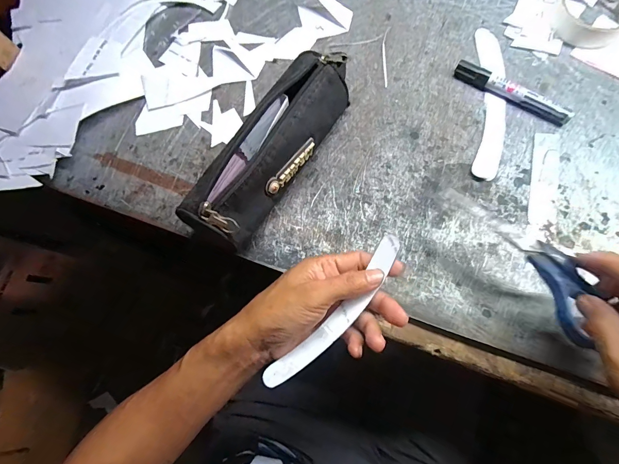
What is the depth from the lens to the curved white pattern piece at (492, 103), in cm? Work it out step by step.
Edge pixels: (491, 32), (487, 181)
True size across the view ≈ 16.9 cm
Apparent size = √((491 - 487)² + (181 - 32)²) = 149 px
Focal length ≈ 340 px
Distance = focal length · true size / apparent size = 340 · 16.9 / 149 = 38.6 cm
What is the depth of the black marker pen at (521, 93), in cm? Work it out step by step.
Edge pixels: (456, 66), (569, 121)
True size across the view ≈ 13.9 cm
Apparent size = √((569 - 456)² + (121 - 66)²) = 126 px
Distance = focal length · true size / apparent size = 340 · 13.9 / 126 = 37.5 cm
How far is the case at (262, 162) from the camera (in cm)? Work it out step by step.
Edge pixels: (342, 53), (205, 237)
True size across the view ≈ 23.3 cm
Apparent size = √((342 - 205)² + (237 - 53)²) = 229 px
Distance = focal length · true size / apparent size = 340 · 23.3 / 229 = 34.6 cm
